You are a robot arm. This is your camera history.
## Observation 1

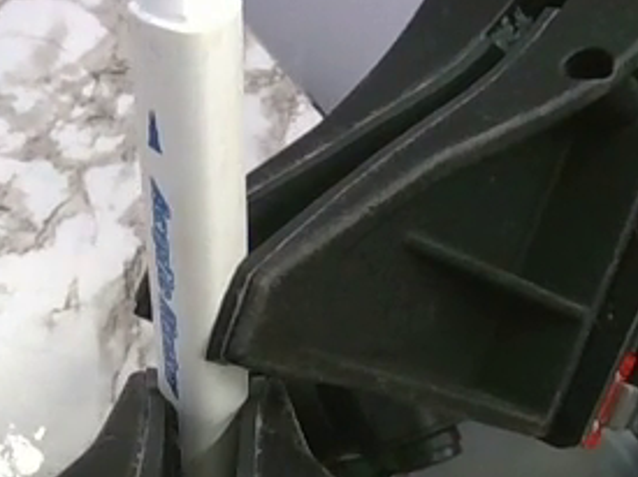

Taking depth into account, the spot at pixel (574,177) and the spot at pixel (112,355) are 0.344 meters apart.
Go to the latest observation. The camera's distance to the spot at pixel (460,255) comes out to 0.149 meters.
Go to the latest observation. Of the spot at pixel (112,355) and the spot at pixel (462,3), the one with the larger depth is the spot at pixel (112,355).
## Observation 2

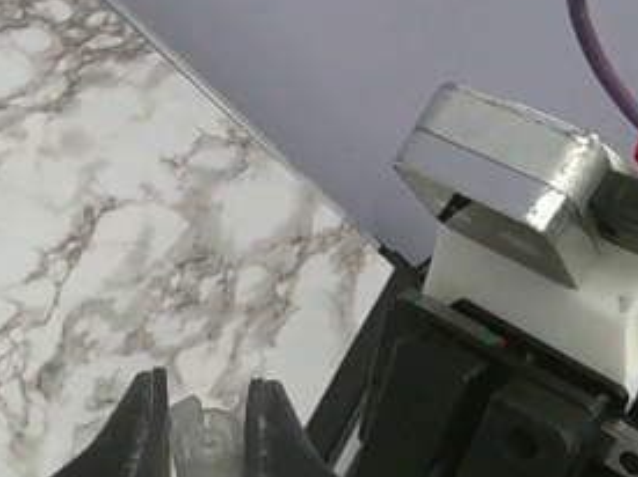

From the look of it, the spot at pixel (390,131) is 0.772 meters from the camera.
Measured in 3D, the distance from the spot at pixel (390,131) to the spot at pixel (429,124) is 0.574 meters.
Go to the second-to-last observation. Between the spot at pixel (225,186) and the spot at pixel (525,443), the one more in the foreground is the spot at pixel (225,186).
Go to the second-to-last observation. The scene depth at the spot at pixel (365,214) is 0.129 meters.
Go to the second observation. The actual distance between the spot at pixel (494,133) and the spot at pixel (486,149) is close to 0.004 meters.
